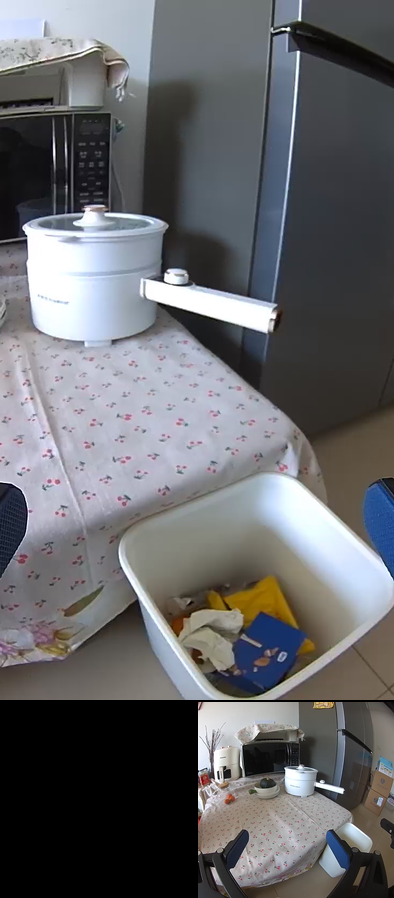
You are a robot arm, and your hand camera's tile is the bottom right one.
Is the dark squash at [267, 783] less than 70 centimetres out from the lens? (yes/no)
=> Yes
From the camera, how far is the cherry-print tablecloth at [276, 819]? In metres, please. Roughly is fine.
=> ~0.41 metres
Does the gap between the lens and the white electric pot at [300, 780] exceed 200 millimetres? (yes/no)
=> Yes
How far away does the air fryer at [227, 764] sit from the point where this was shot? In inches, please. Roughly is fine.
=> ~21 inches
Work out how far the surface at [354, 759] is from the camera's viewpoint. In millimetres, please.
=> ~636 millimetres
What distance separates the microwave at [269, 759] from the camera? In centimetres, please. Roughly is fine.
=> ~63 centimetres
